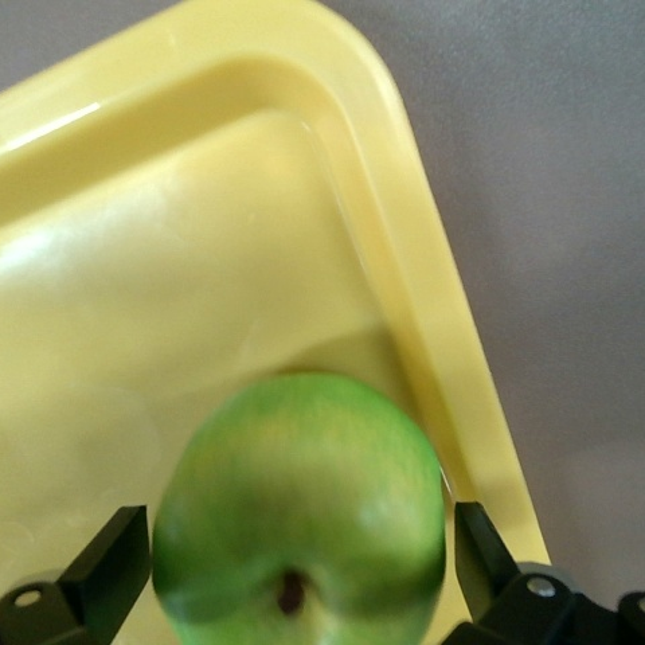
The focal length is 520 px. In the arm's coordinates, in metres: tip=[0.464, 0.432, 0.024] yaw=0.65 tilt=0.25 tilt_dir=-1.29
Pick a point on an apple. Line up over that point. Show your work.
Apple: pixel (298, 527)
Where the gripper would land: (312, 465)
Offset right in the picture ≈ 0.006 m, ignoring height (the point only appears left of the landing spot because of the viewpoint)
Offset up in the picture ≈ 0.031 m, ignoring height (the point only appears below the landing spot because of the viewpoint)
Picture right, in the arm's axes = (cos(yaw), sin(yaw)) = (cos(0.65), sin(0.65)) = (0.796, 0.605)
Picture up, in the arm's axes = (-sin(yaw), cos(yaw)) = (-0.605, 0.796)
Move = offset right × picture right + offset up × picture up = 0.006 × (0.796, 0.605) + 0.031 × (-0.605, 0.796) = (-0.014, 0.028) m
New position = tip + move = (0.464, 0.432) + (-0.014, 0.028) = (0.450, 0.460) m
Length of the move = √((-0.014)² + 0.028²) = 0.031 m
Lined up before the move (within 0.02 m)? 0.031 ≥ 0.02, so no
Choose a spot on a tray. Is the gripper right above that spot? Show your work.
Tray: pixel (191, 214)
Where the gripper would land: (312, 465)
Offset right in the picture ≈ -0.034 m
Offset up in the picture ≈ 0.090 m
Picture right, in the arm's axes = (cos(yaw), sin(yaw)) = (cos(0.65), sin(0.65)) = (0.796, 0.605)
Picture up, in the arm's axes = (-sin(yaw), cos(yaw)) = (-0.605, 0.796)
Move = offset right × picture right + offset up × picture up = -0.034 × (0.796, 0.605) + 0.090 × (-0.605, 0.796) = (-0.082, 0.051) m
New position = tip + move = (0.464, 0.432) + (-0.082, 0.051) = (0.382, 0.483) m
Length of the move = √((-0.082)² + 0.051²) = 0.097 m
Lined up (within 0.02 m)? 0.097 ≥ 0.02, so no
